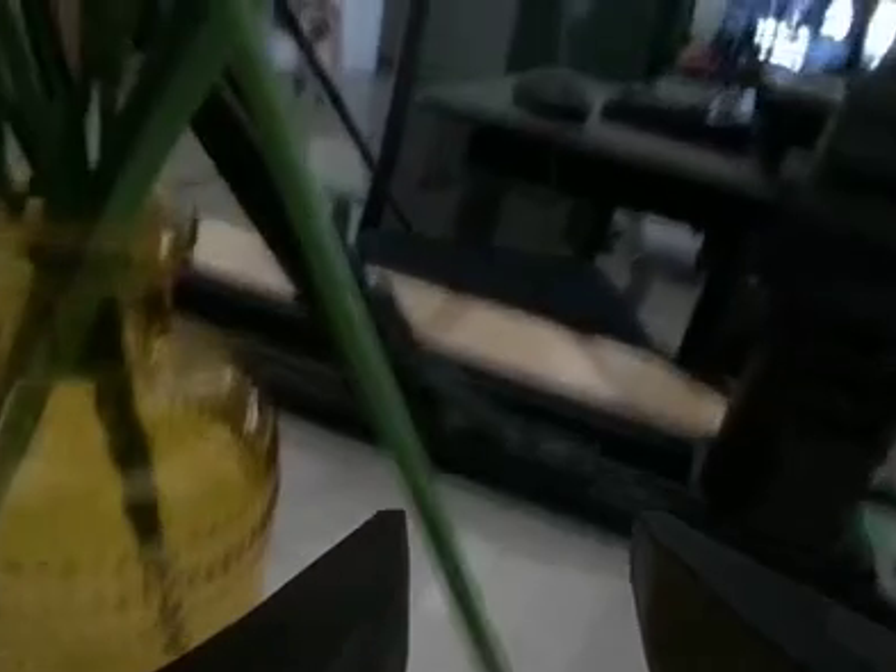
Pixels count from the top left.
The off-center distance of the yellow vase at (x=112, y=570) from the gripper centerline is 5.9 centimeters left.
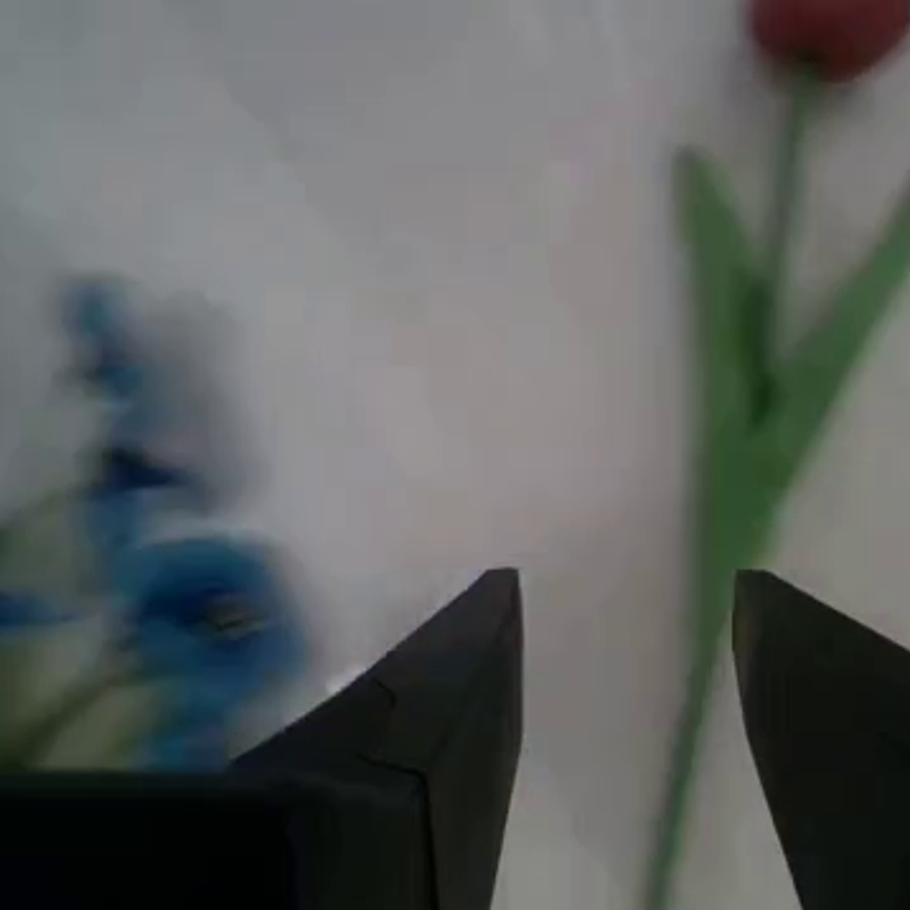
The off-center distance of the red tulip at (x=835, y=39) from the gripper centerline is 4.3 centimeters right.
